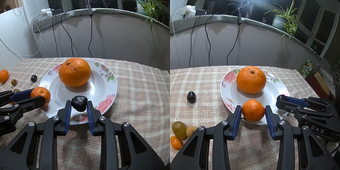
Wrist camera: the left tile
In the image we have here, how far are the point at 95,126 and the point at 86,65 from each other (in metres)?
0.127

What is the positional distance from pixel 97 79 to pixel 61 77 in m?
0.084

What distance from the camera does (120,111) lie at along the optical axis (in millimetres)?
147

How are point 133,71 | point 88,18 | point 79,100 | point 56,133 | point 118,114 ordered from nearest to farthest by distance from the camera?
point 56,133
point 79,100
point 118,114
point 133,71
point 88,18

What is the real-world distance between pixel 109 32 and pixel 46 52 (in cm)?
47.1

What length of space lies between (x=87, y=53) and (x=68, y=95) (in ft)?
1.195

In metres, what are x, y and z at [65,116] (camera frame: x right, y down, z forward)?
(-0.021, 0.034, 0.081)

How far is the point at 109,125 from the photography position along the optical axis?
0.069 m

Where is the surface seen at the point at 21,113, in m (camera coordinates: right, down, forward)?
(-0.084, 0.039, 0.078)

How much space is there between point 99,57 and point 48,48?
14.52 inches

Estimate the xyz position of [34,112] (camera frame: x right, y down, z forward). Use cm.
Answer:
(-12.2, 6.8, 16.1)

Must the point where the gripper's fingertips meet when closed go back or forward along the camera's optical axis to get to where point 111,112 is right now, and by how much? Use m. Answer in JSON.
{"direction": "forward", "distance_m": 0.020}

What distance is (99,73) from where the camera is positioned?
0.641 feet

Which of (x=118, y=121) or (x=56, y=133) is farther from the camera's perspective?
(x=118, y=121)

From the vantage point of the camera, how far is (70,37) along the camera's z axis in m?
0.405

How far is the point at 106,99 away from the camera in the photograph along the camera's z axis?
5.63 inches

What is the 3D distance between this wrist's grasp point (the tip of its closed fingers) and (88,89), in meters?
0.063

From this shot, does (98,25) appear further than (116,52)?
No

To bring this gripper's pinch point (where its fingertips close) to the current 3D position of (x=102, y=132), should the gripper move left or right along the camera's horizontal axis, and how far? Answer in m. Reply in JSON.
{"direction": "right", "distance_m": 0.028}

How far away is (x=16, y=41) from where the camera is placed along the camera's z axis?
31.8 cm

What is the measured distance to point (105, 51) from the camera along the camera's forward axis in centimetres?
42.8

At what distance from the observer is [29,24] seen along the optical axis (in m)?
0.351

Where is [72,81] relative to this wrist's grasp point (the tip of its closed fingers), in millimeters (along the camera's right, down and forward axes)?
(-16, -40, 30)

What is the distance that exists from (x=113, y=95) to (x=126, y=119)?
0.059m

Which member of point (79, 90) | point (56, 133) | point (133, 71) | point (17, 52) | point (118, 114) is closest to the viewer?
point (56, 133)

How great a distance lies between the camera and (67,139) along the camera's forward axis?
0.390 feet

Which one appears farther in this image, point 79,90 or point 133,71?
point 133,71
